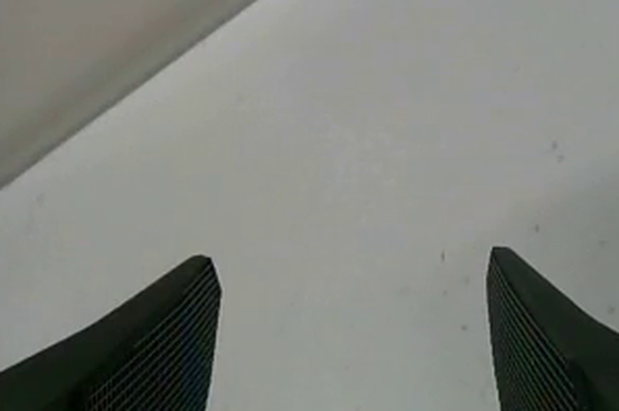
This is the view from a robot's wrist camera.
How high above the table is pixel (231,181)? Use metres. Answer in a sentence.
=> Its height is 0.000 metres.
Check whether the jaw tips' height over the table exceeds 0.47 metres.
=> nope
